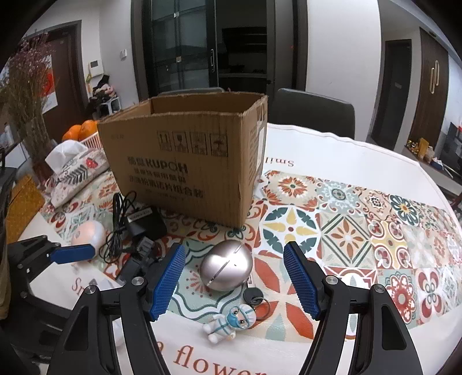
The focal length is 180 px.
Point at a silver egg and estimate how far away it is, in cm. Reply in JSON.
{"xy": [227, 265], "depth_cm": 17.0}
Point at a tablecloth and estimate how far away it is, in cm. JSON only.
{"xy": [361, 225], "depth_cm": 23.2}
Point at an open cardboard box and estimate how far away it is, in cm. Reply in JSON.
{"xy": [185, 164], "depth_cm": 18.5}
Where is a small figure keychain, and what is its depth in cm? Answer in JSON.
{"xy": [231, 320], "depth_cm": 13.1}
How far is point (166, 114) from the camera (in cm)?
15.0
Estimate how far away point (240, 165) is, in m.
0.17
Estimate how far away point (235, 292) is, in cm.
17.5
